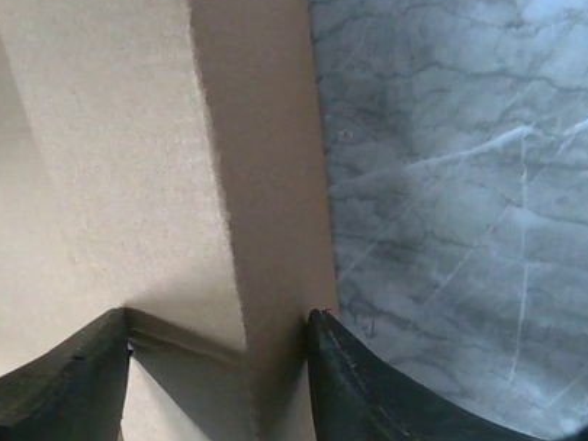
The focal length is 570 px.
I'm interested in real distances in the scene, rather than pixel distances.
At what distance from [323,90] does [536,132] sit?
5.6 cm

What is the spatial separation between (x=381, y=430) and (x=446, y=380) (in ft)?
0.33

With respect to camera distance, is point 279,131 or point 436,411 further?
point 279,131

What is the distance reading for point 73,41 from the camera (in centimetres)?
11.7

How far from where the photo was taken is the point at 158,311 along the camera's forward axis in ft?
0.43

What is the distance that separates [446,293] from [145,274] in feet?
0.27

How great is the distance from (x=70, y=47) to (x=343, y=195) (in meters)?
0.09

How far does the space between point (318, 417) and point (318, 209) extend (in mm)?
57

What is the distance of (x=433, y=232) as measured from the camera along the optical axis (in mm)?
159

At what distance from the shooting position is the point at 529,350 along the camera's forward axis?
15.6 centimetres

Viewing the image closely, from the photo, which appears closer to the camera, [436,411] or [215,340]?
[436,411]

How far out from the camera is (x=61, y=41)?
0.12 m

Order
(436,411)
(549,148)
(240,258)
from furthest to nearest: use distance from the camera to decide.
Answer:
1. (549,148)
2. (240,258)
3. (436,411)

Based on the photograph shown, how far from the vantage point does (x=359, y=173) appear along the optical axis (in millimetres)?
164

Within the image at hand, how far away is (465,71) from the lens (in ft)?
0.47

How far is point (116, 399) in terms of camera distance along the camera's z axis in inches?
5.04

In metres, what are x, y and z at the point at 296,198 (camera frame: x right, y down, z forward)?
(0.000, -0.005, 0.144)

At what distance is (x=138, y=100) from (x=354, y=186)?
0.239 ft

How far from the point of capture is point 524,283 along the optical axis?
0.15 metres

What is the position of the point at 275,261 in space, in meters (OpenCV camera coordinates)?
(-0.005, 0.010, 0.132)

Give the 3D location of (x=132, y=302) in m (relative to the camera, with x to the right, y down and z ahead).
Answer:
(-0.039, 0.020, 0.135)

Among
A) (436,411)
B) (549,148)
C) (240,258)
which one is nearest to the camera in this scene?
(436,411)
